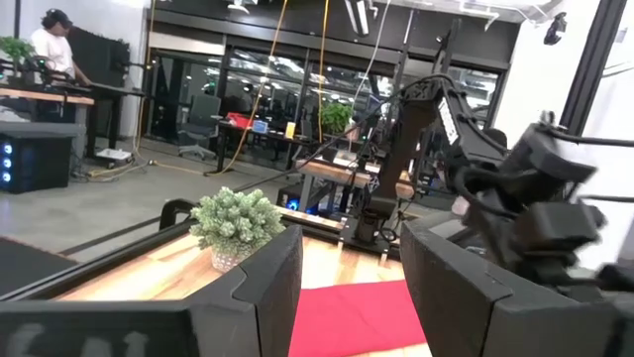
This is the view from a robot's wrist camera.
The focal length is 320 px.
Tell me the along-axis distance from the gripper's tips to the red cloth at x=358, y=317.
293 mm.
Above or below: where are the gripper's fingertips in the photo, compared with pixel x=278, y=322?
Above.
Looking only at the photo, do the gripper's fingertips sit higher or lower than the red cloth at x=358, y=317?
Higher.
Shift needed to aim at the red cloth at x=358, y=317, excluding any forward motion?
Right by 47 mm, then down by 307 mm.
